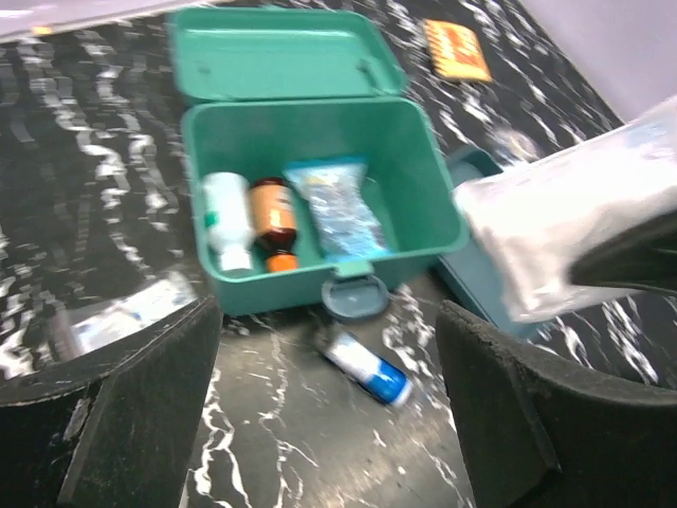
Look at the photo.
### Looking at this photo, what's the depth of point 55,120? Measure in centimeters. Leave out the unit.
43.8

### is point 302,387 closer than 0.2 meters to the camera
no

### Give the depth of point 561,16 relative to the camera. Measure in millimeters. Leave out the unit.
703

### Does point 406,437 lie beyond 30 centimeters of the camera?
yes

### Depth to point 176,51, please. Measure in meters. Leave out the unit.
0.384

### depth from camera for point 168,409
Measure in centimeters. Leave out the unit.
10.3

